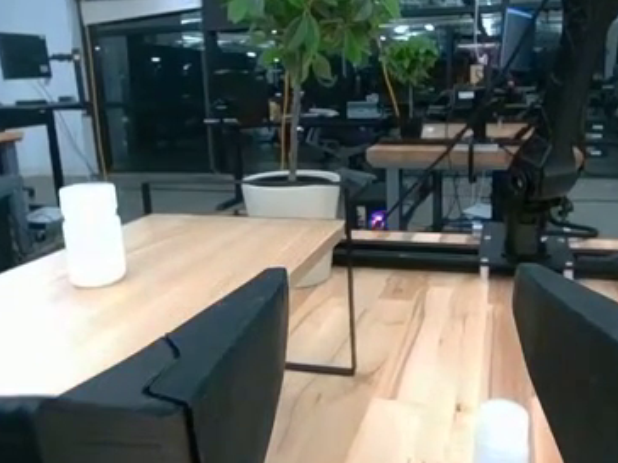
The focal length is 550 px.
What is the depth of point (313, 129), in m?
3.551
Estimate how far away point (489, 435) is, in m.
0.333
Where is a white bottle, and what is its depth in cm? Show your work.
Position in the image: (94, 246)
Opposite edges: (86, 184), (99, 285)
Size in the image = √((99 - 86)² + (285 - 184)²) = 102 px
Real size ≈ 6.2 cm
Distance = focal length × real size / size in the image = 550 × 6.2 / 102 = 33.4 cm
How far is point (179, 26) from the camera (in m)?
4.407
